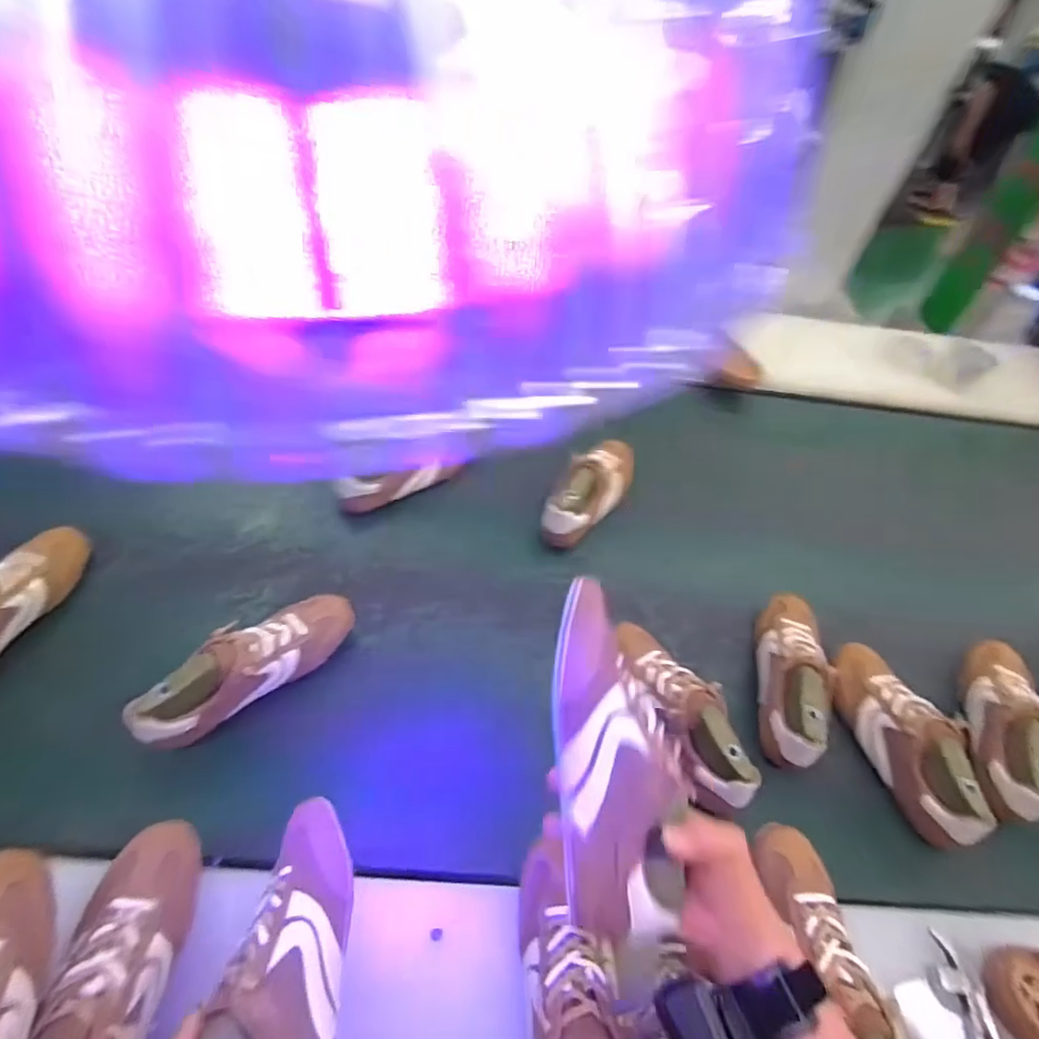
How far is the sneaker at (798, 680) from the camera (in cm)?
73.8
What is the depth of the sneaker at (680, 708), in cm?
67.8
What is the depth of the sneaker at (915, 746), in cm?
68.8
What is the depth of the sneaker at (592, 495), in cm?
87.8
